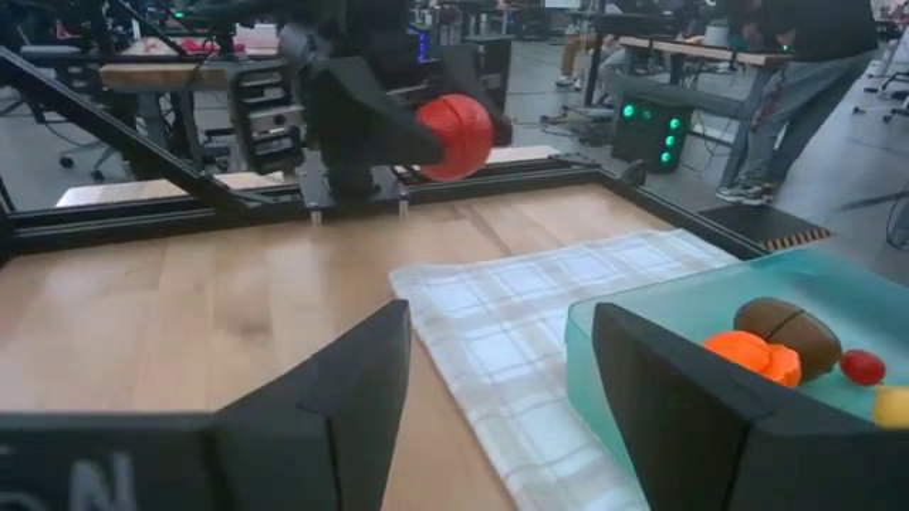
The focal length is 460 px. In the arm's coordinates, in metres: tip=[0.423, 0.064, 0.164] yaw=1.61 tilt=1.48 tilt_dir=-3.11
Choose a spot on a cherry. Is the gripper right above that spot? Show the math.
Cherry: at (862, 368)
Where the gripper would land: below the picture
Offset right in the picture ≈ 0.282 m
Offset up in the picture ≈ 0.163 m
Picture right, in the arm's axes = (cos(yaw), sin(yaw)) = (cos(1.61), sin(1.61)) = (-0.039, 0.999)
Picture up, in the arm's axes = (-sin(yaw), cos(yaw)) = (-0.999, -0.039)
Move = offset right * picture right + offset up * picture up = 0.282 * (-0.039, 0.999) + 0.163 * (-0.999, -0.039) = (-0.174, 0.275) m
New position = tip + move = (0.423, 0.064) + (-0.174, 0.275) = (0.249, 0.339) m
Distance to move = sqrt((-0.174)^2 + 0.275^2) = 0.325 m
Lined up (within 0.02 m)? 0.325 >= 0.02, so no
